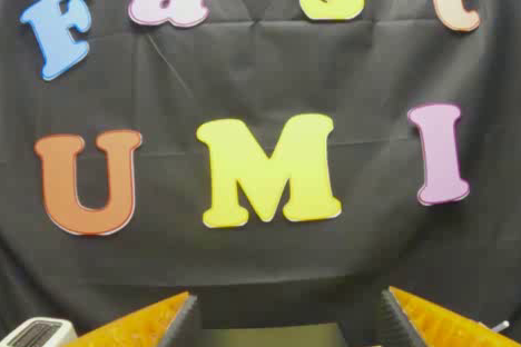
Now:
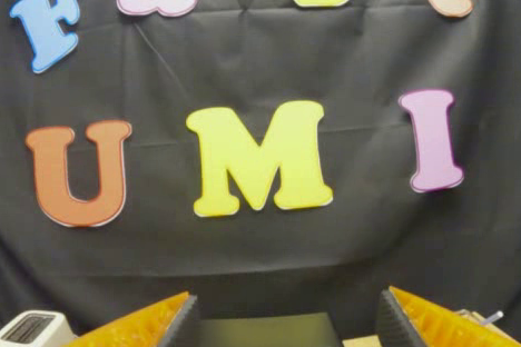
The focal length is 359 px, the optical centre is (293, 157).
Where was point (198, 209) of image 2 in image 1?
[207, 220]
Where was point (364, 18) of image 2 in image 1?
[374, 31]
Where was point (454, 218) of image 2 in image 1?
[460, 231]
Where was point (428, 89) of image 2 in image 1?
[436, 103]
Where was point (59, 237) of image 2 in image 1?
[66, 244]
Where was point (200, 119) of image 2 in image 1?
[211, 130]
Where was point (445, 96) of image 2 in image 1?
[453, 110]
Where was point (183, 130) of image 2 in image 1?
[193, 141]
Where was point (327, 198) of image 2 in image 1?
[336, 211]
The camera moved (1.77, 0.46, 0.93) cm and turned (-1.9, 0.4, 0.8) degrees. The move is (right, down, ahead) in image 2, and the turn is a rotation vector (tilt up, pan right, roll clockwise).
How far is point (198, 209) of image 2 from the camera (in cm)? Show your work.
Match in image 1: (207, 220)
Lens distortion: too large to triangulate
Estimated depth ≈ 85.1 cm
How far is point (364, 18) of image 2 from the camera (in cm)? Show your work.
Match in image 1: (374, 31)
Lens distortion: too large to triangulate
Estimated depth ≈ 94.5 cm
